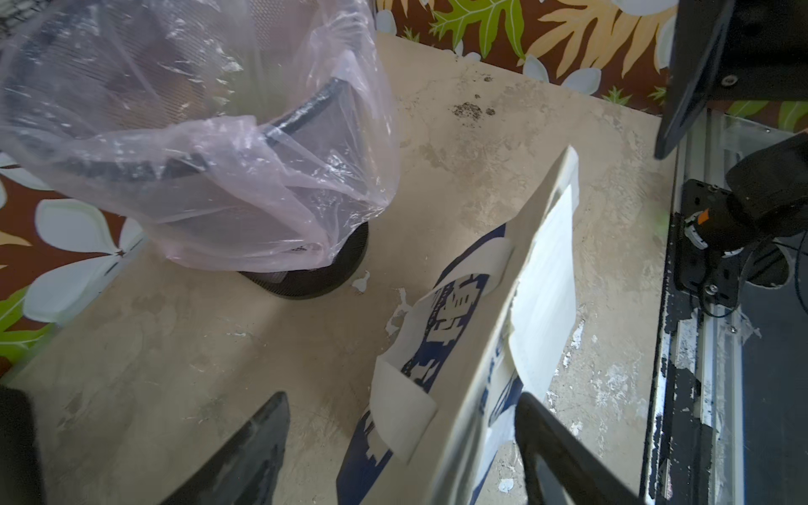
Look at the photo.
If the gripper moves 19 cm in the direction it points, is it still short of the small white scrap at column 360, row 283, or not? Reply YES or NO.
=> YES
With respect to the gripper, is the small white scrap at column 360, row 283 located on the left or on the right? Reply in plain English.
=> Left.
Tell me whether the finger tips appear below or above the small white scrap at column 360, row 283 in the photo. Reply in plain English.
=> In the photo, the finger tips are below the small white scrap at column 360, row 283.
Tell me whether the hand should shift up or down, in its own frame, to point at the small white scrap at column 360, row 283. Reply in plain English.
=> Move down.
